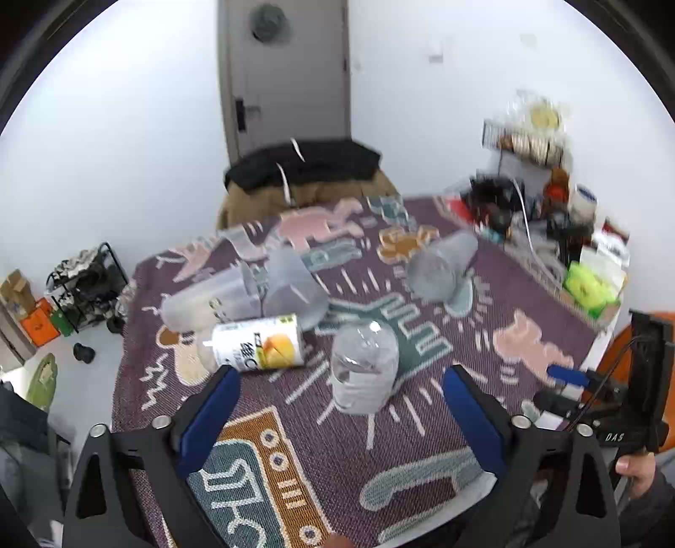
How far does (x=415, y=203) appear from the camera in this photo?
65.8cm

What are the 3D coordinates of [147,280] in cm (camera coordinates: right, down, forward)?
(-40.2, -2.6, 43.5)

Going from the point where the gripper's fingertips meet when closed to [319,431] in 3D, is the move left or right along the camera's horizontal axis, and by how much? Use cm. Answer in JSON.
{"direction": "left", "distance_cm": 2.2}

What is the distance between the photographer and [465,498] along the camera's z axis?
0.615 feet

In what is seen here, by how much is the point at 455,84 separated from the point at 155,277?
128.1 centimetres

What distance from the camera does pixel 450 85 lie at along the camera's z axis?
788 mm

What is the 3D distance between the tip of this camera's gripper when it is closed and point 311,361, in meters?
0.21

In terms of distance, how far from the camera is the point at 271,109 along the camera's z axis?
1331mm

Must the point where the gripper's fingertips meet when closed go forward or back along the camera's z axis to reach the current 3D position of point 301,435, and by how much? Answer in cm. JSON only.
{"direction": "forward", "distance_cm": 12.1}

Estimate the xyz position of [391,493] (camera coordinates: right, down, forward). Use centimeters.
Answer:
(5.2, 20.2, 20.0)

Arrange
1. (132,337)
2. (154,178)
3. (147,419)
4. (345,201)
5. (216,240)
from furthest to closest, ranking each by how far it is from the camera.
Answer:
1. (154,178)
2. (345,201)
3. (216,240)
4. (132,337)
5. (147,419)

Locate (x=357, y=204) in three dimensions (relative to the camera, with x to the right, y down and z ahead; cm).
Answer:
(4.5, -22.1, 62.1)

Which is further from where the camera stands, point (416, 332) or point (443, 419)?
point (416, 332)

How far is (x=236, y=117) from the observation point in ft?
4.15

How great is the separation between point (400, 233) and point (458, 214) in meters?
0.23

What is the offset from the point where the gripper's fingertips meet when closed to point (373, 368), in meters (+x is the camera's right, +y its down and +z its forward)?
(0.030, 0.030, 0.085)

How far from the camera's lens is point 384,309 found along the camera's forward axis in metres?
0.40

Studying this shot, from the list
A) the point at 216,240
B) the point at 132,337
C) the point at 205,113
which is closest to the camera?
the point at 132,337

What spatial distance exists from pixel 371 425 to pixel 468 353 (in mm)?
170

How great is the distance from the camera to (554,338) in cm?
32.7

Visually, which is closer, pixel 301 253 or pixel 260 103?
pixel 301 253

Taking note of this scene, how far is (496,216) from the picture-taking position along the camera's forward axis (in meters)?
0.51

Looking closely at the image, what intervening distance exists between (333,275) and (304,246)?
0.393ft

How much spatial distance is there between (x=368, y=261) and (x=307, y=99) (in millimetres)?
1554

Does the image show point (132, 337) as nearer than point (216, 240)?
Yes

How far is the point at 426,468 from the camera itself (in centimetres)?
21.7

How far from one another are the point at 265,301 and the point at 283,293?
0.03 m
